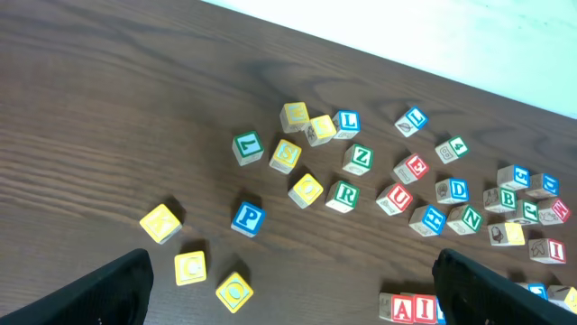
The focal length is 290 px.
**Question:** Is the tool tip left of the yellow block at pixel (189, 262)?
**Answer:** no

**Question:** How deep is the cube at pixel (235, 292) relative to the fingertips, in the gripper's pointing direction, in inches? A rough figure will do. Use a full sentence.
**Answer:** Along the gripper's pointing direction, the cube at pixel (235, 292) lies ahead of the fingertips by 6 inches.

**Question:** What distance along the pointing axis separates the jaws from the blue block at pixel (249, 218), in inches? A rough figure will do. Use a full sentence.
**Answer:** Counting only the direction the gripper points, the blue block at pixel (249, 218) is ahead of the jaw tips by 8 inches.

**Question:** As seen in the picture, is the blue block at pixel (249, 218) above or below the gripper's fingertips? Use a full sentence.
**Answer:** The blue block at pixel (249, 218) appears above the gripper's fingertips in the picture.

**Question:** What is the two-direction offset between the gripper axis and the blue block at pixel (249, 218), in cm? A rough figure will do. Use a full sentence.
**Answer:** The in-plane displacement from the gripper axis to the blue block at pixel (249, 218) amounts to 5 centimeters to the left and 13 centimeters down.

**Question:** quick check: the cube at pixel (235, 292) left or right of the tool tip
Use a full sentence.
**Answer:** The lateral correction needed for the cube at pixel (235, 292) is to the left.

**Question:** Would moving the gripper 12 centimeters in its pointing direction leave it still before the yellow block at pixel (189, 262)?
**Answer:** yes

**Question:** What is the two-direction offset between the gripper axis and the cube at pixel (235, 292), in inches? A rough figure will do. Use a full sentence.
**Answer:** Aligning the claw with the cube at pixel (235, 292) in the gripper's frame takes 2 inches to the left and 7 inches down.

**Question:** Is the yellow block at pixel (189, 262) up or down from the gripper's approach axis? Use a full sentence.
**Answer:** To aim directly at the yellow block at pixel (189, 262), the end effector must shift, in its own frame, down.

